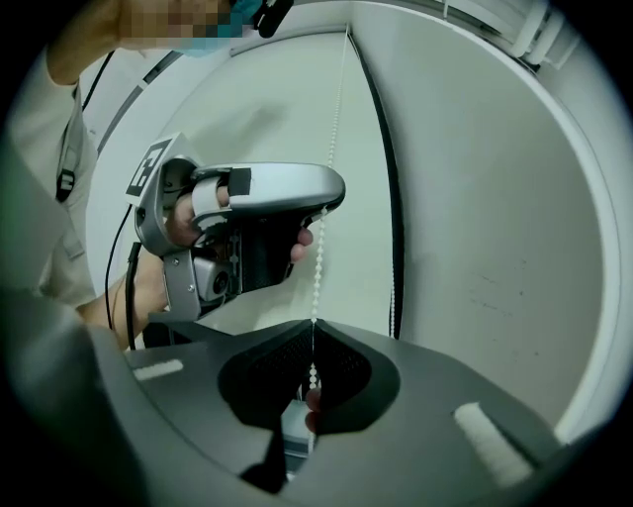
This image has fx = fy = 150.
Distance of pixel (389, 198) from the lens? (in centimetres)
Close to 23.6 centimetres.

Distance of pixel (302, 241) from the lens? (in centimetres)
Close to 12.9 centimetres.

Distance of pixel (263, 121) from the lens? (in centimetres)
Close to 28.0 centimetres.

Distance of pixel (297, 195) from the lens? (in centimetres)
Close to 8.4 centimetres.

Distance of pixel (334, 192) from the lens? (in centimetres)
Close to 8.7 centimetres.

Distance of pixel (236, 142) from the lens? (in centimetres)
Close to 27.5 centimetres.

